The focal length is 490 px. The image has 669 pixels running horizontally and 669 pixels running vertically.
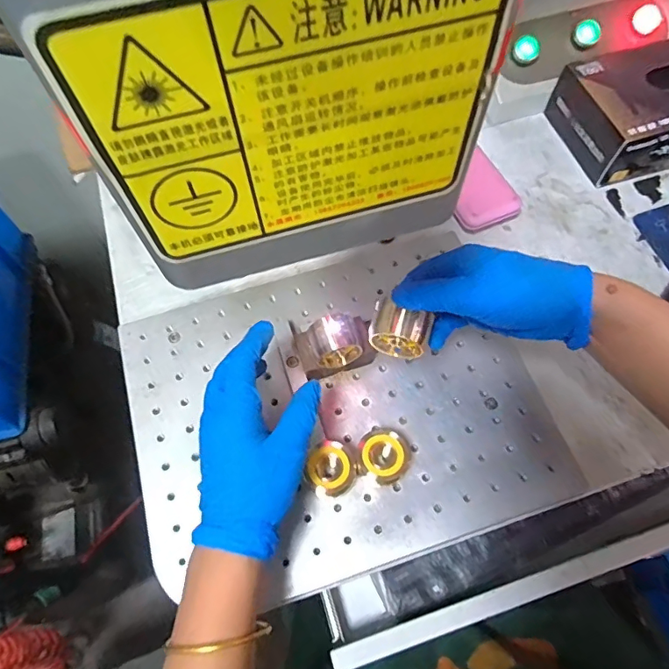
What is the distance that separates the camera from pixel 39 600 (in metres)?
0.701

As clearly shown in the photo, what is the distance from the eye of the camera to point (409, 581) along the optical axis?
0.421 m

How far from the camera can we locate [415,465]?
0.401 meters

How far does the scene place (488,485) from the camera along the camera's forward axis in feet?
1.300

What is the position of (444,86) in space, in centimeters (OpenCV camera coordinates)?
(2.5, -5.6, 11.2)

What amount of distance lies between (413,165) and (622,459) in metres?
0.382

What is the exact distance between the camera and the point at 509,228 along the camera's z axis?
0.508 metres

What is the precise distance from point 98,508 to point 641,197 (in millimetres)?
922

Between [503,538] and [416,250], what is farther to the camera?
[416,250]

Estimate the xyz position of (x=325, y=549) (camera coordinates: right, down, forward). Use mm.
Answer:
(-7, 165, 376)

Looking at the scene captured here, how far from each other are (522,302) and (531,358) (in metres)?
0.152

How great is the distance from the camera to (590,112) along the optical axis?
50.1 centimetres

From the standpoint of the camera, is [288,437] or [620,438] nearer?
[288,437]

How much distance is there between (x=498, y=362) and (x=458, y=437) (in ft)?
0.265

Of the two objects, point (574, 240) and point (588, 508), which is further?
point (574, 240)

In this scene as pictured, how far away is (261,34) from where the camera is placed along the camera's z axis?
9.0 cm

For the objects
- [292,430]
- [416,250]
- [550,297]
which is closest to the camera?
[550,297]

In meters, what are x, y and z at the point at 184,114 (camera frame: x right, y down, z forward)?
(-0.030, -0.044, 0.099)

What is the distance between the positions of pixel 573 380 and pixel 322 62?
408mm

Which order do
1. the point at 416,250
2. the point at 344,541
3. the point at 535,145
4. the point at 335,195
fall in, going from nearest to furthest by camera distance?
the point at 335,195 < the point at 344,541 < the point at 416,250 < the point at 535,145

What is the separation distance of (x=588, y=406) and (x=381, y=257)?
230 millimetres

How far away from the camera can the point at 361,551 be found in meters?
0.375

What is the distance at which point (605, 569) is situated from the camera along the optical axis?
40.0cm
